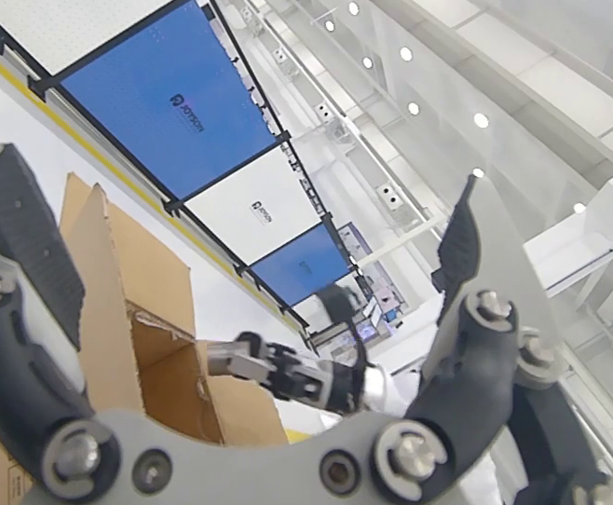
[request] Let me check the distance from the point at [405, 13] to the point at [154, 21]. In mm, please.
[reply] 8618 millimeters
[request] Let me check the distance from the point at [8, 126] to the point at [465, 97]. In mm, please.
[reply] 9021 millimeters
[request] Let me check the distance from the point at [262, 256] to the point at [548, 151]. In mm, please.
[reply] 6242 millimeters
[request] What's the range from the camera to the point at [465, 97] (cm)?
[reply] 913.0 centimeters
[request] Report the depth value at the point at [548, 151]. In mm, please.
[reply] 8300 millimeters
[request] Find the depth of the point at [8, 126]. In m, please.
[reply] 1.856 meters
